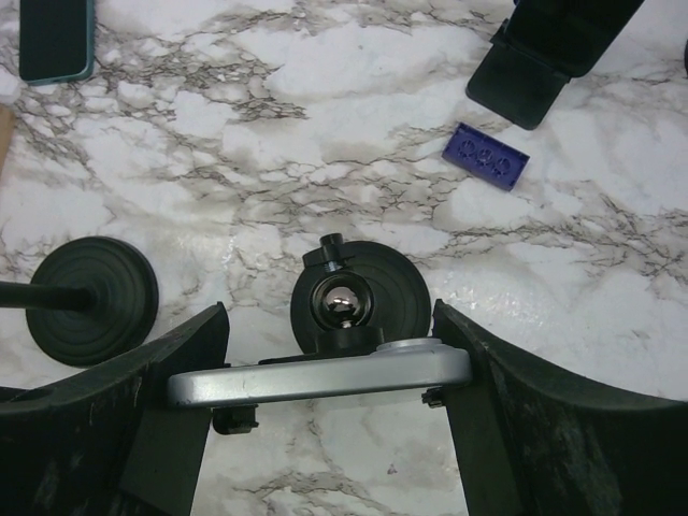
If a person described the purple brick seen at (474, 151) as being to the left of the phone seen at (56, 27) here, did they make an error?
Yes
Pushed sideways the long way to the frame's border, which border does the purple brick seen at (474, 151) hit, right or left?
Left
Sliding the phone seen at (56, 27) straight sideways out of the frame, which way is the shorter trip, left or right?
Left
